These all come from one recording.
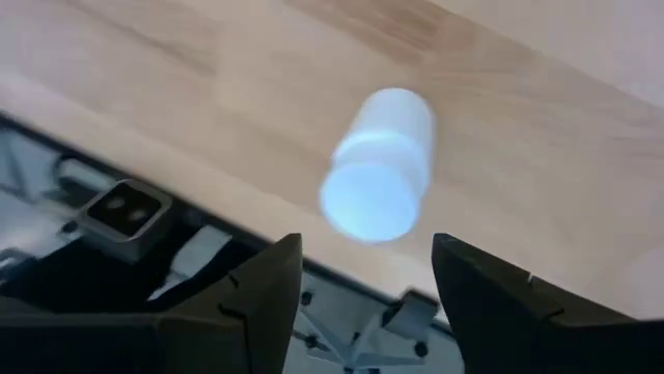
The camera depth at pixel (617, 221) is 17.3 cm.
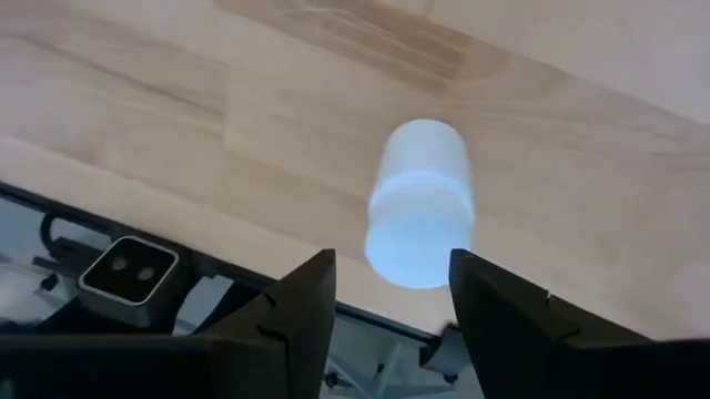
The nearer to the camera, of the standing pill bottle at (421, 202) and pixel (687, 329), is the standing pill bottle at (421, 202).
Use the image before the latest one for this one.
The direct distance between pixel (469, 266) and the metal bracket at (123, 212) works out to 23.3 cm.
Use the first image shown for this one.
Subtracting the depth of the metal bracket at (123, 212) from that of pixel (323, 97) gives -5.3 cm.
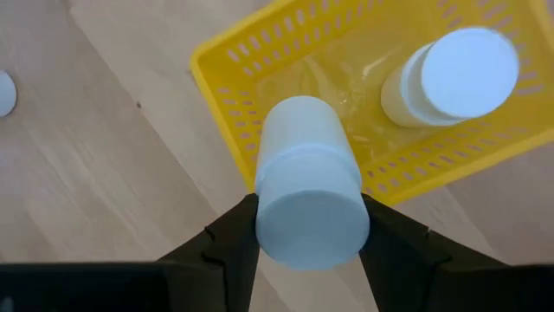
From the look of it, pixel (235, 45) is 14.3 cm from the camera.
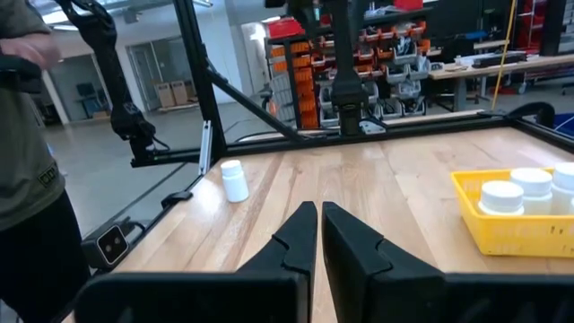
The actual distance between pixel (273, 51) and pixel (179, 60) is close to 272.9 cm.
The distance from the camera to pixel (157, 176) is 304.8 cm.
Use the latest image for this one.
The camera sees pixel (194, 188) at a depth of 63.9 cm.
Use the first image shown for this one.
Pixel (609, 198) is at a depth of 16.7 cm.
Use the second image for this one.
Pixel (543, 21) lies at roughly 13.6 cm from the camera.
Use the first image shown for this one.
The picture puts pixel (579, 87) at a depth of 14.3 cm.
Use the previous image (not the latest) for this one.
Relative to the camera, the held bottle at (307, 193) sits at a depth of 8.1 cm.
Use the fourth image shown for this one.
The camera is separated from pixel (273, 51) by 258.6 cm.
